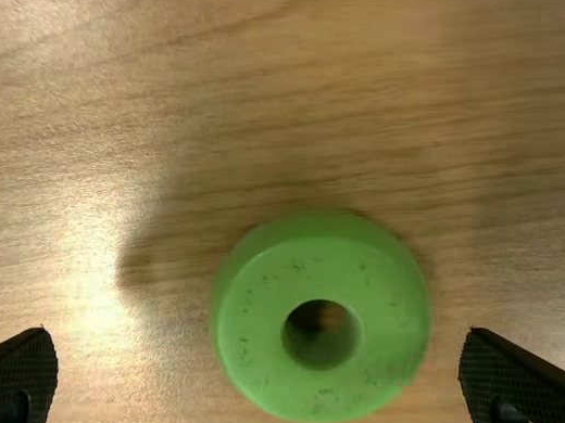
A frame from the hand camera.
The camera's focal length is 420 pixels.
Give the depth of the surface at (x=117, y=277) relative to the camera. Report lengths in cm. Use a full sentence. The surface at (x=117, y=277) appears at a camera distance of 11.4 cm.
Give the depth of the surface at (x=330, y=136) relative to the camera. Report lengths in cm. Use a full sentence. The surface at (x=330, y=136) appears at a camera distance of 10.5 cm.
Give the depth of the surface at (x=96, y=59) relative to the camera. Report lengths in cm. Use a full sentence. The surface at (x=96, y=59) appears at a camera distance of 10.0 cm.
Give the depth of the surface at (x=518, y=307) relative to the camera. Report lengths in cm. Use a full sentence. The surface at (x=518, y=307) appears at a camera distance of 11.6 cm.
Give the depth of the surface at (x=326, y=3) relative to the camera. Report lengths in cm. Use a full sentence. The surface at (x=326, y=3) appears at a camera distance of 9.8 cm.
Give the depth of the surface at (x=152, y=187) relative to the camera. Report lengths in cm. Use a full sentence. The surface at (x=152, y=187) appears at a camera distance of 10.8 cm.
